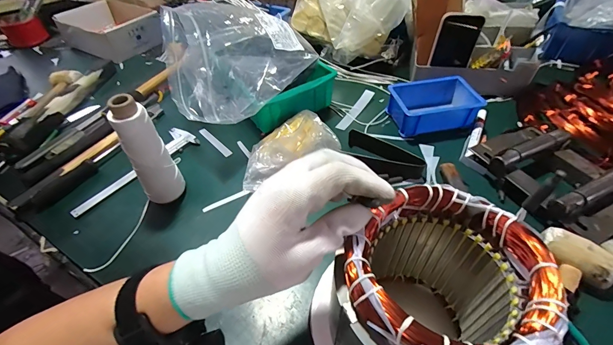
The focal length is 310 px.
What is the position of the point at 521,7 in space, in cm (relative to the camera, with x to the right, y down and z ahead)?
(43.9, -33.8, 67.0)

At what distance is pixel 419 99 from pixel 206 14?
444 mm

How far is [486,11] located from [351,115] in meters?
0.344

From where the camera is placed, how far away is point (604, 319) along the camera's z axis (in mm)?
389

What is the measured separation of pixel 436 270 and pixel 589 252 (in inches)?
7.56

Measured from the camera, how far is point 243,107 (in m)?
0.556

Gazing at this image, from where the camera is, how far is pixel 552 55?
2.477 ft

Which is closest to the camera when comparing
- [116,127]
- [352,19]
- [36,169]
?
[116,127]

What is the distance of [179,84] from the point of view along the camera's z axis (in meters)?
0.555

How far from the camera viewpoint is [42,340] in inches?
9.86

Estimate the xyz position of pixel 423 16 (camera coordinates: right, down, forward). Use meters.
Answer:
(0.224, -0.301, 0.620)

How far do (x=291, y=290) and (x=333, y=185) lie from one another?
0.748 feet

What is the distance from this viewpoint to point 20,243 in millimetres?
1292

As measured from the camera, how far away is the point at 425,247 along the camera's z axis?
0.312m

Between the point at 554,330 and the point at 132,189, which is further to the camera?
the point at 132,189

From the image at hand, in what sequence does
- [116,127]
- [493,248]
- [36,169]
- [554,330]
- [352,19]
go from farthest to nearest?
[352,19]
[36,169]
[116,127]
[493,248]
[554,330]

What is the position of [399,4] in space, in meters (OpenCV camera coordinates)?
(0.189, -0.343, 0.655)

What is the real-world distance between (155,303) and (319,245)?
0.143 m

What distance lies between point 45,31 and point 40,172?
2.124ft

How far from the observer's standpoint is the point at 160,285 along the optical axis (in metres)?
0.254

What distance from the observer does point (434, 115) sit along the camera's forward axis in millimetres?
558

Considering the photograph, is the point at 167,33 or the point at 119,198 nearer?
the point at 119,198

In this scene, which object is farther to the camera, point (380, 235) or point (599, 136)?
point (599, 136)
